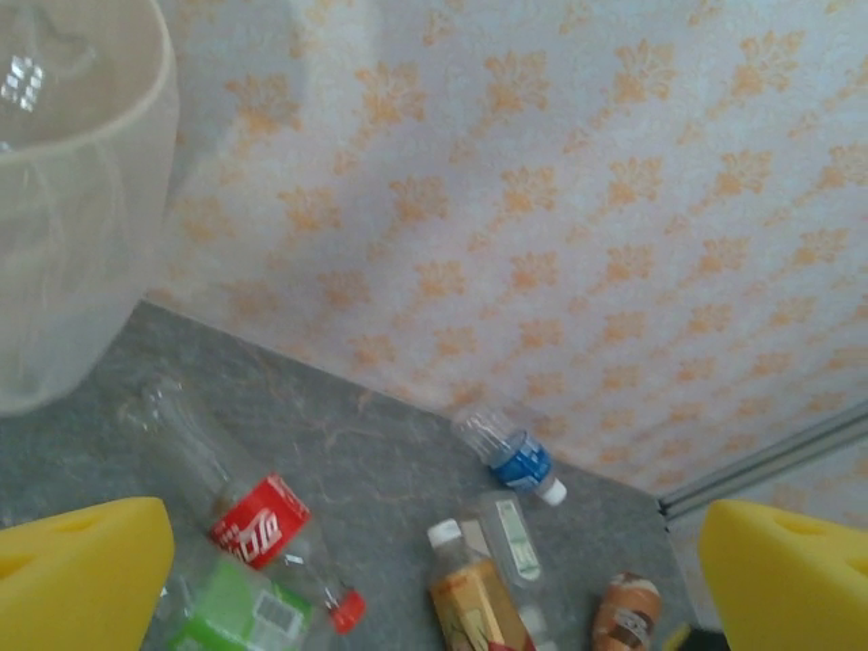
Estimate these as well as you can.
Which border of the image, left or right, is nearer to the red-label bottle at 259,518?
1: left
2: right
1: left
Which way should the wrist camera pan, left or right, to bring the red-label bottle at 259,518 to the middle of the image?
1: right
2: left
2: left
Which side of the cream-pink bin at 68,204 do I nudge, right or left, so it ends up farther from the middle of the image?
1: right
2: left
1: right
